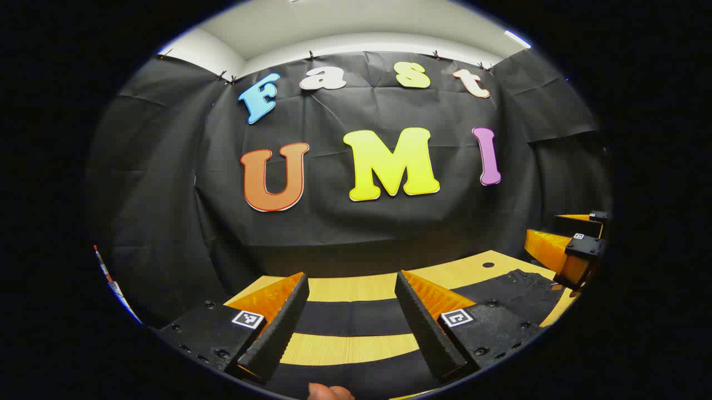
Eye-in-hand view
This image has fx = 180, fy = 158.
Q1. Please report the distance between the lens and the point at (309, 304). Roughly is fine.
A1. It's 429mm away.

Q2. What distance is the black cloth wall at (356, 239) from the camera at? Roughly is fine.
A2. Estimated at 608mm.

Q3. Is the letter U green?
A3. No, the letter U is brownish-orange.

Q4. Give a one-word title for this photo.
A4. Letters

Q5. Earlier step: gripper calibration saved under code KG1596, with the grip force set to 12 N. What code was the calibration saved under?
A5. KG1596

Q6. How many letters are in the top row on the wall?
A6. Four letters

Q7. what depth is the point at (245, 163) at
Roughly is fine.
A7. Somewhere near 617mm.

Q8. For this image, determine the depth of the wooden table at (356, 289). Roughly is fine.
A8. 532mm.

